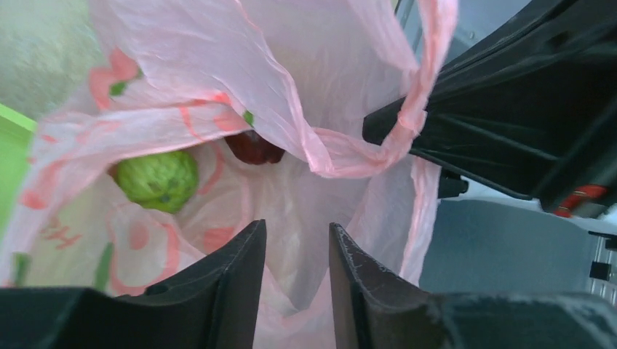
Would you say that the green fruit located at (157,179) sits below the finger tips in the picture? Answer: no
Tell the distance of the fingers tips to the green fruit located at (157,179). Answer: 184 mm
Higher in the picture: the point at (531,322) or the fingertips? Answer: the fingertips
